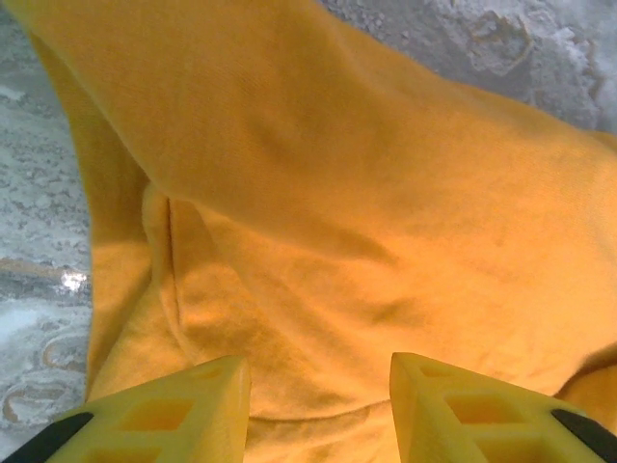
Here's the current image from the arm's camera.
Between pixel 452,422 and pixel 411,193, which is nearer the lens?
pixel 452,422
Between pixel 290,79 and pixel 548,285, which is nearer the lens?
pixel 290,79
Between pixel 168,40 and pixel 59,327, which is nearer the lens?
pixel 168,40
Checking: how far is pixel 452,422 from pixel 427,48? (Unit: inches) Roughly is fine. Number only.
4
What distance separates pixel 427,48 from the camera? (Unit: inches) Roughly is fine. Number only.
4
